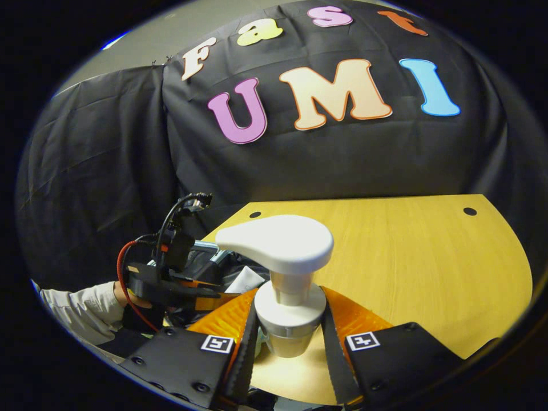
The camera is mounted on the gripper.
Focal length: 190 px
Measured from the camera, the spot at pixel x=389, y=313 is 234 mm away.
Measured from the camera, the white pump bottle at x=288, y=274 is 76 mm away.
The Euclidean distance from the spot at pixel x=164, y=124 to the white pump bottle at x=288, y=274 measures 1188 mm.
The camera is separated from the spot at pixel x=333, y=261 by 428 mm.
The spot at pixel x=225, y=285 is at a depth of 426 mm.
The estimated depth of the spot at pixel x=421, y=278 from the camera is 271 mm.
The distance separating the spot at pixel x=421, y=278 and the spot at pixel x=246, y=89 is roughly 940 mm.
